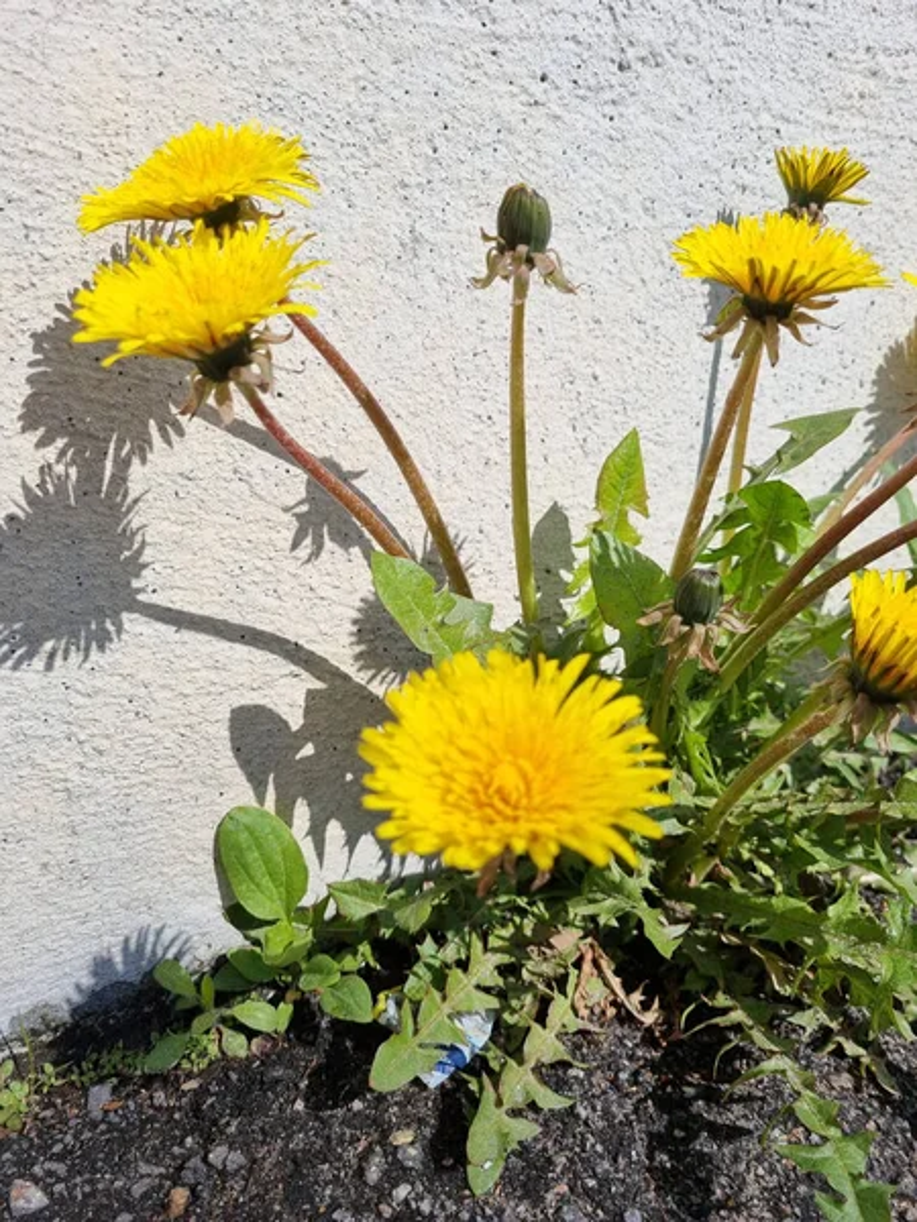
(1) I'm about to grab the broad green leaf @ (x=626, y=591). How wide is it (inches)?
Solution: 0.6 inches.
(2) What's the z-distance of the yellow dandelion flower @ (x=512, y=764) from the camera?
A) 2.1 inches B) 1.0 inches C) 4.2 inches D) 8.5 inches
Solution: D) 8.5 inches
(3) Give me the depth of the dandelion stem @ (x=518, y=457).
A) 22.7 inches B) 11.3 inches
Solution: B) 11.3 inches
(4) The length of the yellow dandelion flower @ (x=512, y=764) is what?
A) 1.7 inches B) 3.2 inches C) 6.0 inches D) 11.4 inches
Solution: A) 1.7 inches
